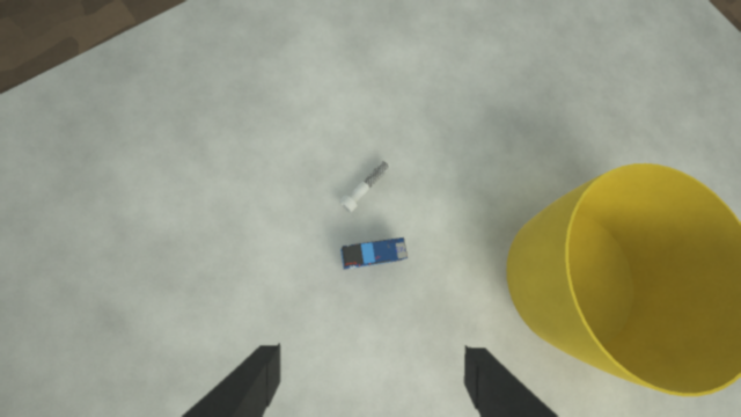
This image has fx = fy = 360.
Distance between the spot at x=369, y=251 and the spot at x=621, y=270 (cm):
26
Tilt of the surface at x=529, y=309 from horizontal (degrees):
80
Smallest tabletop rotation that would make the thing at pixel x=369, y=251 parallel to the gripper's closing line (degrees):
10
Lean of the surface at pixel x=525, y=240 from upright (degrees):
10
